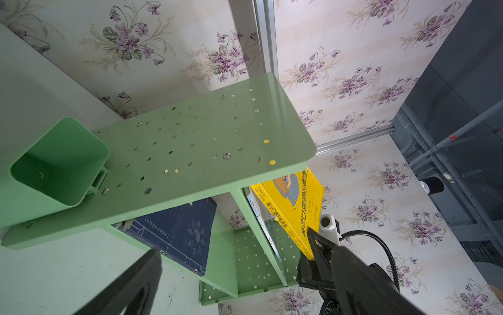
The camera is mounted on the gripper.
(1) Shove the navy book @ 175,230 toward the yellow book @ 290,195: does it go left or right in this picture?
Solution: right
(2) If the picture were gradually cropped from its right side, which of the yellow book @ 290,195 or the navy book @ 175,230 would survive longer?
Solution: the navy book
